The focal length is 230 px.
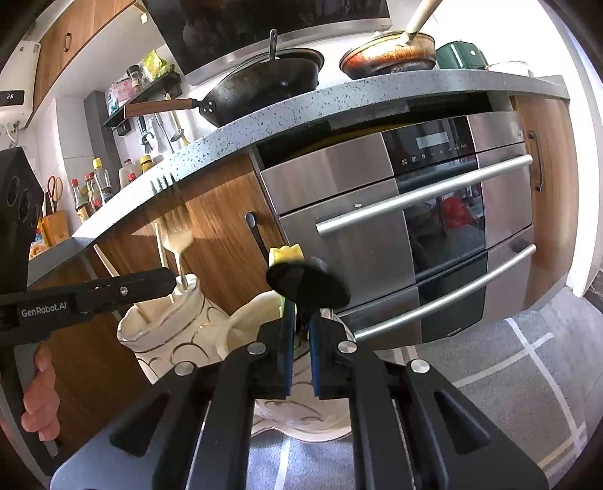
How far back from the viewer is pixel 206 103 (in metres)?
0.455

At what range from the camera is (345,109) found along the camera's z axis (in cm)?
27.9

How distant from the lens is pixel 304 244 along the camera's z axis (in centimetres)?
37.9

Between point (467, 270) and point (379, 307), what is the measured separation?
215 millimetres

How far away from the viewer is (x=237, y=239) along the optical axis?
37.5cm

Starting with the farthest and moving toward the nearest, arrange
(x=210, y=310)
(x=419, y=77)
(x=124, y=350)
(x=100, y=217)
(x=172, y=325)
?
(x=124, y=350)
(x=100, y=217)
(x=419, y=77)
(x=210, y=310)
(x=172, y=325)

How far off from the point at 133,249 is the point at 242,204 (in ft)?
0.831

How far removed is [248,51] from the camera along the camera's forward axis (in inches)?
25.35

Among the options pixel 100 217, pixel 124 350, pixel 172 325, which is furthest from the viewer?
pixel 124 350

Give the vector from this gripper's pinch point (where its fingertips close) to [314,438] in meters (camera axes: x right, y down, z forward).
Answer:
(0.011, 0.113, 0.007)

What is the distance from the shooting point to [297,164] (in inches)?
13.18

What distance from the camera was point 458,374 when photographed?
0.488 feet

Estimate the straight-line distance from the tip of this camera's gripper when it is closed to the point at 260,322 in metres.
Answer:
0.051

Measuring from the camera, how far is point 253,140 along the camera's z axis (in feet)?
0.964

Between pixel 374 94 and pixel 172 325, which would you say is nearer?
pixel 172 325

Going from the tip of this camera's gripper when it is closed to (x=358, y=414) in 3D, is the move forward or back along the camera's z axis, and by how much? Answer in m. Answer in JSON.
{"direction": "back", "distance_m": 0.079}

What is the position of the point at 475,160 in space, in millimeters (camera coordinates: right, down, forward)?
(338, -166, 323)

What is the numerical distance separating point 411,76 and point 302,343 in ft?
1.261

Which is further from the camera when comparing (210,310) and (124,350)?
(124,350)

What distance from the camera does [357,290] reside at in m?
0.412

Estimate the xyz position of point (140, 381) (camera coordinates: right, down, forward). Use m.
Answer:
(-0.414, 0.352, 0.425)

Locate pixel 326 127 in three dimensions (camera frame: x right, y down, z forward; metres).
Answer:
(0.055, -0.235, 0.412)

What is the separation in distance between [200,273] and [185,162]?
0.652 feet

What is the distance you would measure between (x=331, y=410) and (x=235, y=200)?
1.037 feet

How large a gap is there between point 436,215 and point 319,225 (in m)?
0.225

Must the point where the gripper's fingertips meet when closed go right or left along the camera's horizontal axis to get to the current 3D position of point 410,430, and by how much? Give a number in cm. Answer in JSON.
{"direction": "right", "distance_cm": 3.3}

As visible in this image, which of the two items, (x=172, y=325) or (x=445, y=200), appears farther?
(x=445, y=200)
